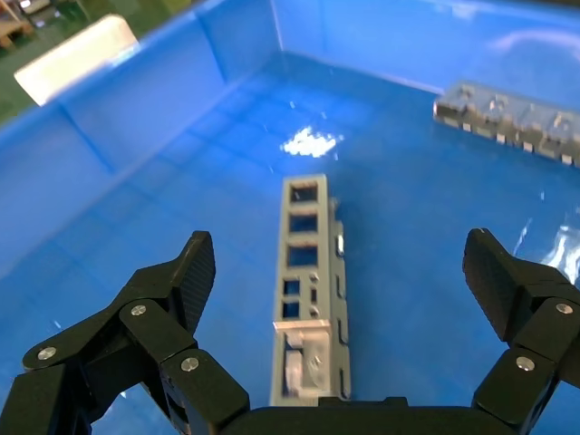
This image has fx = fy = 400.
In this image, the spot at pixel (254, 121) is behind the spot at pixel (505, 192) by roughly 7.4 cm.
In this image, the bin located at (420, 181) is behind the spot at pixel (89, 373) by roughly 14.1 cm.
In this image, the spot at pixel (483, 55) is behind the spot at pixel (303, 418) by roughly 18.0 cm.
From the lens, the spot at pixel (522, 103) is about 24.5 cm away.
